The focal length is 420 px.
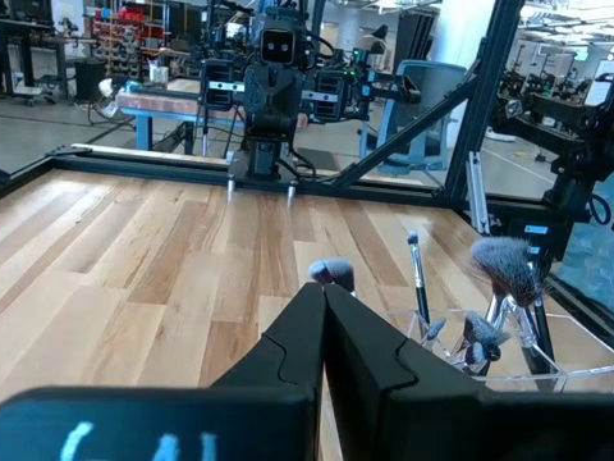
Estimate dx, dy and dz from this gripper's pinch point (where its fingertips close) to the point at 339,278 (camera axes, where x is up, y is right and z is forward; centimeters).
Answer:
(-1.2, 1.5, 16.6)

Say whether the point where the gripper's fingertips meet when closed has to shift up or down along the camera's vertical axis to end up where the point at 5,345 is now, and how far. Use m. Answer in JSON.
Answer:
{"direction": "down", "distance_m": 0.070}

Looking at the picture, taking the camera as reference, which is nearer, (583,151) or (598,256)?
(583,151)

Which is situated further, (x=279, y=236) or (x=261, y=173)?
(x=261, y=173)

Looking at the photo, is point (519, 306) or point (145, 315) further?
point (145, 315)

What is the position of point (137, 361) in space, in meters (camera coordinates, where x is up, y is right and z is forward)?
(-0.103, -0.134, 0.319)

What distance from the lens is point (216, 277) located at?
452 mm

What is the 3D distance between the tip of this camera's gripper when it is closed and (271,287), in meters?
0.344

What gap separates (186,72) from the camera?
2067mm

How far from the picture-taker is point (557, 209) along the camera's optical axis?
0.815m

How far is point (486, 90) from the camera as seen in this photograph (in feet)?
2.302

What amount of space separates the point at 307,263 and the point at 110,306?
0.231m

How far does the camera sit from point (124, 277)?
0.425 meters

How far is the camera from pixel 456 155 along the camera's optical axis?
0.761 meters

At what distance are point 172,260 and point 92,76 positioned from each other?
14.793 feet

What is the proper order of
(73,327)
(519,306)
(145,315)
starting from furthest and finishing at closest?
(145,315) → (73,327) → (519,306)

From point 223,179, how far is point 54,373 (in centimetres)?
48.3

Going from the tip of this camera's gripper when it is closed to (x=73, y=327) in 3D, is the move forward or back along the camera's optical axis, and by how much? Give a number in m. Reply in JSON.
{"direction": "forward", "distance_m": 0.234}

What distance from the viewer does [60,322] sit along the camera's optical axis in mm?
348

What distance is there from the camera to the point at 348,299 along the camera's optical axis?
0.095 m

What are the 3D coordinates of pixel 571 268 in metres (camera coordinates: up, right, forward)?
(-0.233, 1.623, 2.593)

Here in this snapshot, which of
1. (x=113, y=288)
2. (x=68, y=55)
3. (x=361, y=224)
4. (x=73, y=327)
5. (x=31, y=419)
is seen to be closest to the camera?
(x=31, y=419)

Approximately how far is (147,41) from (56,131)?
1235 mm

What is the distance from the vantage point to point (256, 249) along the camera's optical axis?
0.528 m

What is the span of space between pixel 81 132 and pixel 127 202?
385.2 cm

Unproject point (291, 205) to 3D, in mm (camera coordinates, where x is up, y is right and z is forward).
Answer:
(41, -28, 692)

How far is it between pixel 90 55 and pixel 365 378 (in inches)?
194.95
